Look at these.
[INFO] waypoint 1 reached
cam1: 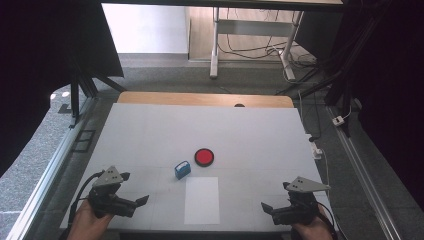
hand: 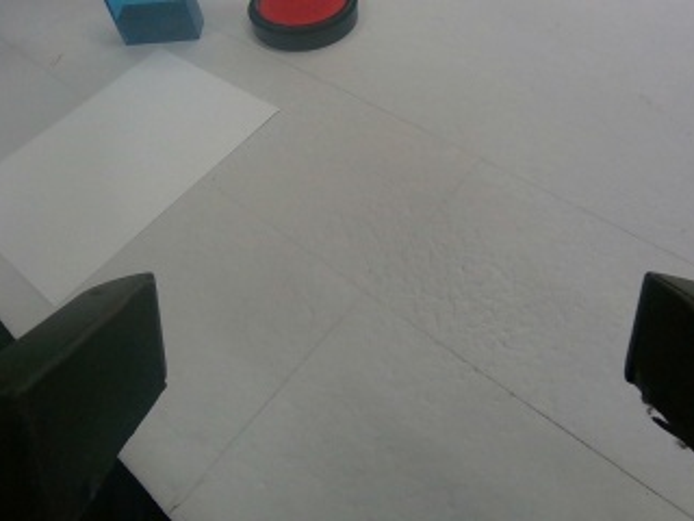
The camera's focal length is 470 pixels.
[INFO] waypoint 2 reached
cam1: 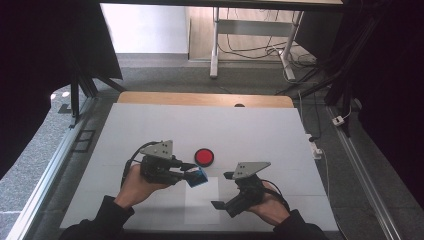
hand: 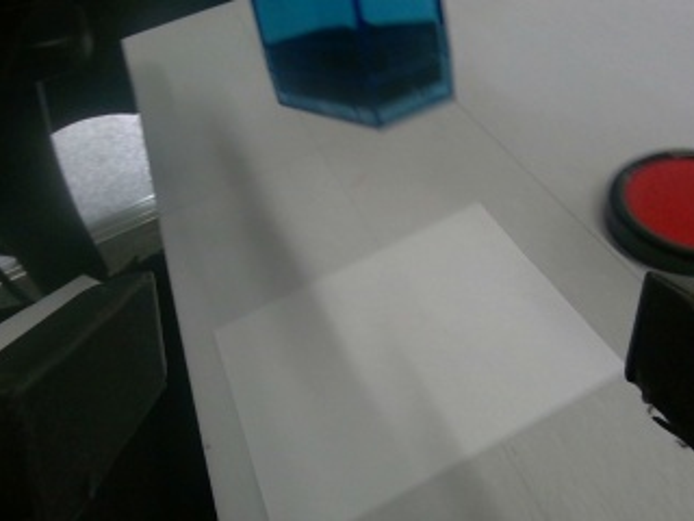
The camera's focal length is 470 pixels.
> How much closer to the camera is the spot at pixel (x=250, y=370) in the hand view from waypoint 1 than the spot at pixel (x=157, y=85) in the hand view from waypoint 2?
18.6 centimeters
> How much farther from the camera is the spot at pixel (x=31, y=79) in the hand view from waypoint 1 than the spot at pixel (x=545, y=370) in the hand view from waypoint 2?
10.5 centimeters
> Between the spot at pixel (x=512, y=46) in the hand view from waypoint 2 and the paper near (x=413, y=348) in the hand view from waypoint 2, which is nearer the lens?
the paper near (x=413, y=348) in the hand view from waypoint 2
